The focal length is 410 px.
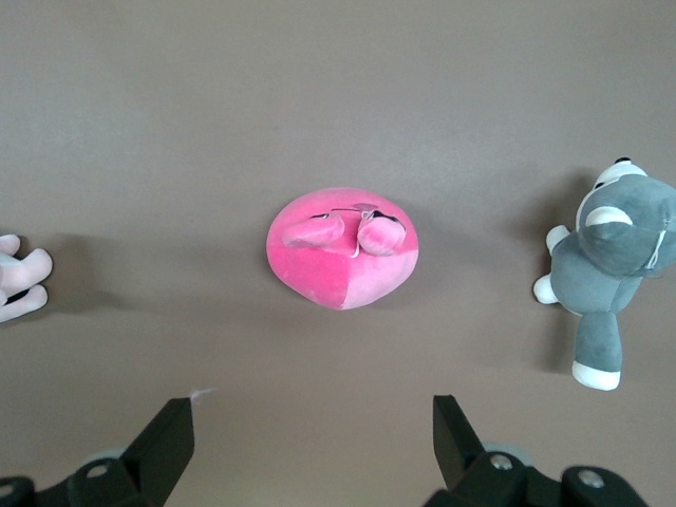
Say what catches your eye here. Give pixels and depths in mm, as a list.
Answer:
- pink toy [344, 254]: 437 mm
- husky [607, 259]: 453 mm

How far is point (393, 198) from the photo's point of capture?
577mm

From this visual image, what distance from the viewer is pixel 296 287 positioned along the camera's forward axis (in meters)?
0.503

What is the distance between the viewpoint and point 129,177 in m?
0.585

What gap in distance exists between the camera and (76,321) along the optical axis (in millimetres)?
614

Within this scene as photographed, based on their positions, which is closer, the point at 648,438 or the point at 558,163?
the point at 558,163

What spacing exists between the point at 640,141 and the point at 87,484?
68.9 centimetres

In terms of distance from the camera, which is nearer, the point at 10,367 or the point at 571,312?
the point at 571,312

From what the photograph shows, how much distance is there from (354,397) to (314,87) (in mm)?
453

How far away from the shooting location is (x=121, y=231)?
0.595m

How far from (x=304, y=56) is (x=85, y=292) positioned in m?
0.471

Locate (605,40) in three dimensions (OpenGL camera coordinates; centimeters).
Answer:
(35.4, 28.6, -54.0)

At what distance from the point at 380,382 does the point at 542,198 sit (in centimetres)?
35.3

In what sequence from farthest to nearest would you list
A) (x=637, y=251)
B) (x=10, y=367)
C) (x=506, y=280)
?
(x=10, y=367), (x=506, y=280), (x=637, y=251)

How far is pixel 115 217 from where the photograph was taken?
59.2cm

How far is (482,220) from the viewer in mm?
576

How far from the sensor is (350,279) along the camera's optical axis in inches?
17.85

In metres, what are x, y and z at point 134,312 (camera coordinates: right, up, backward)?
(-0.309, -0.085, -0.609)
